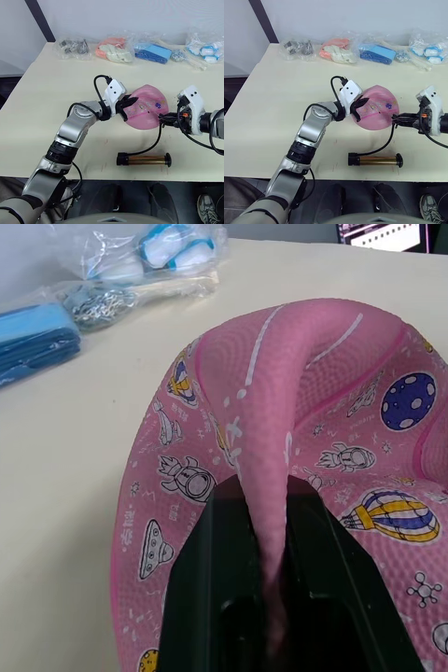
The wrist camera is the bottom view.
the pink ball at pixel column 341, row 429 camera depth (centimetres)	12.9
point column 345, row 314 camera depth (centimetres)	9.9
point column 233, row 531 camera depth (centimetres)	6.2
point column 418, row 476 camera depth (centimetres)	13.7
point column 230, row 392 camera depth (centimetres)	7.4
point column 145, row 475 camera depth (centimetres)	12.8
